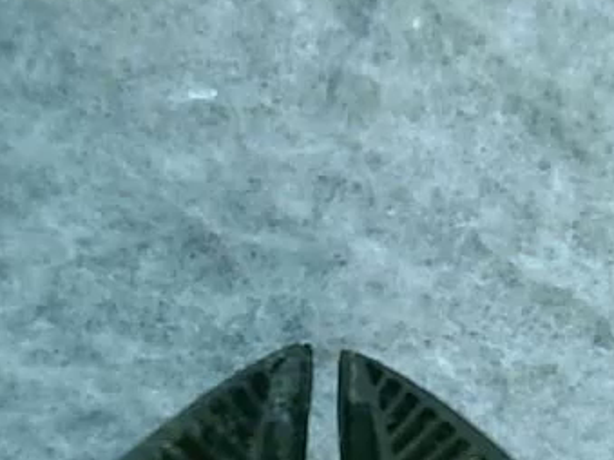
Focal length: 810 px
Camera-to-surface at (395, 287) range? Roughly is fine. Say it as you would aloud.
five inches
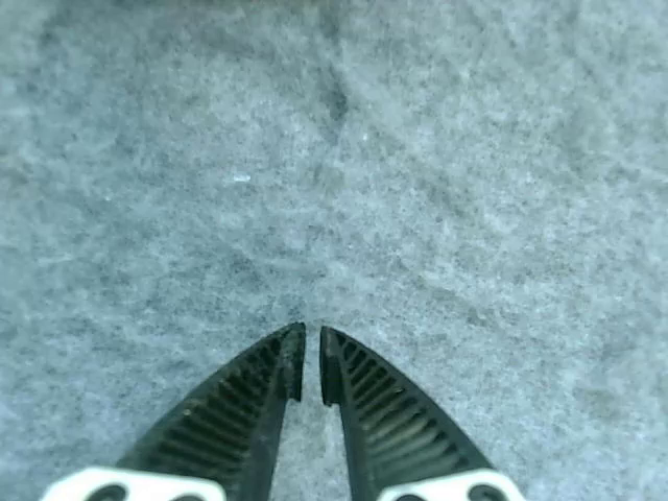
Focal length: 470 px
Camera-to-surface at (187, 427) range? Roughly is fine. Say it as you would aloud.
three inches
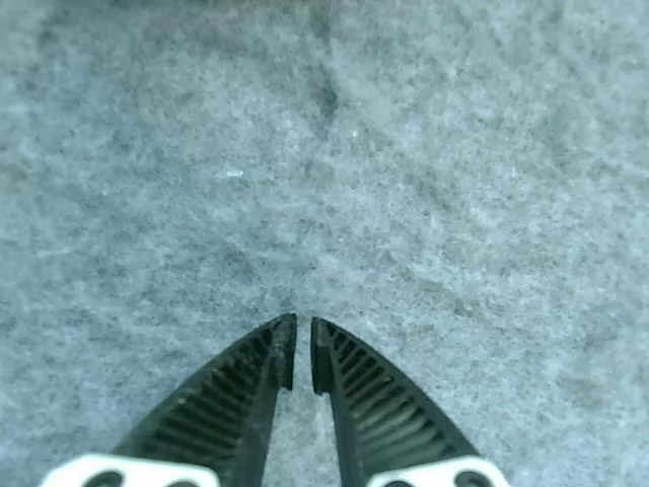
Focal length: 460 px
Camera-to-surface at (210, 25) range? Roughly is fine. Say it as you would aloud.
five inches
